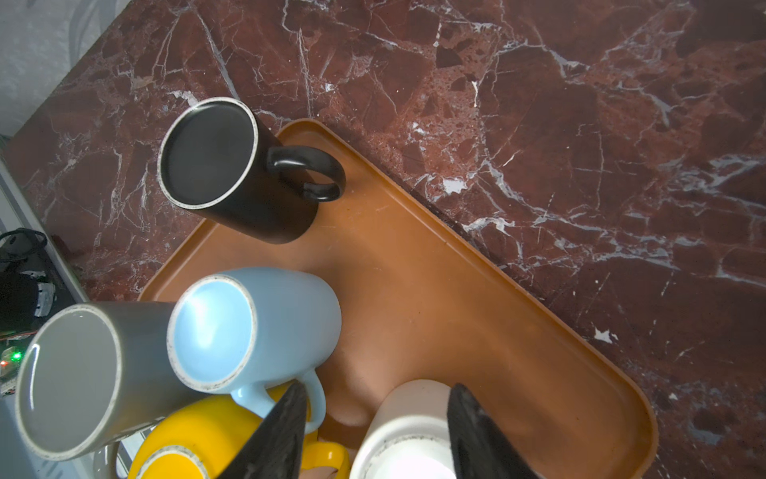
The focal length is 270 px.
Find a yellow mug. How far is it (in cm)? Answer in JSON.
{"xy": [192, 444], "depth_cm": 14.3}
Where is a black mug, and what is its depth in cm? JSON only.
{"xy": [229, 173], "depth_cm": 17.8}
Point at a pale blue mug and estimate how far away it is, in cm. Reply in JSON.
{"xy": [253, 328], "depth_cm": 14.3}
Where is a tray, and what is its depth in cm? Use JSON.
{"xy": [440, 320], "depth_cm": 22.3}
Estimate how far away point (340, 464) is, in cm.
19.9
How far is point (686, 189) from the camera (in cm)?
20.9
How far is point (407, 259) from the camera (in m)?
0.239
